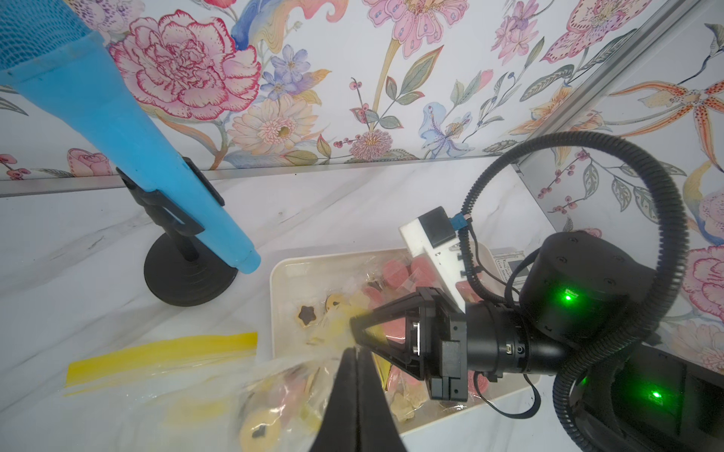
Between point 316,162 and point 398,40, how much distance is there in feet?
0.810

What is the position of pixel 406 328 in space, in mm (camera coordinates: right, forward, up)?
(44, 235, -94)

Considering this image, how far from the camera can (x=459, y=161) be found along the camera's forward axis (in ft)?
2.020

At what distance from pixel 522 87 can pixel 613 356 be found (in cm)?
50.8

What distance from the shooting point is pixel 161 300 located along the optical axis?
313 mm

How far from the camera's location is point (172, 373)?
0.945 ft

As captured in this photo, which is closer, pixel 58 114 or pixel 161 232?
pixel 58 114

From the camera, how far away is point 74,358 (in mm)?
273

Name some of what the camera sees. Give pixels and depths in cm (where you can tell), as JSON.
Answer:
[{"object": "blue cone", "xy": [117, 129], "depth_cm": 15.2}, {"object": "black round stand", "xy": [188, 275], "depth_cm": 32.7}, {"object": "clear ziploc bag", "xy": [283, 384]}, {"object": "yellow zip", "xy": [157, 351], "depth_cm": 25.0}]

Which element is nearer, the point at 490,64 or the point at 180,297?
the point at 180,297

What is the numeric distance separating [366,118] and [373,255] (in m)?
0.229

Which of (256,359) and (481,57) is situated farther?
(481,57)

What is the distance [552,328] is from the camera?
0.186 m

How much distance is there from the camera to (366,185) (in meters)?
0.502

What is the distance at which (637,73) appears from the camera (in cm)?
50.0

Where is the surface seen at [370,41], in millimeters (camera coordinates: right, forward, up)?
(16, 345, 228)

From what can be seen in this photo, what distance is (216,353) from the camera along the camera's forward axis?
0.985ft

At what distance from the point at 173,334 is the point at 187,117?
27.0 centimetres
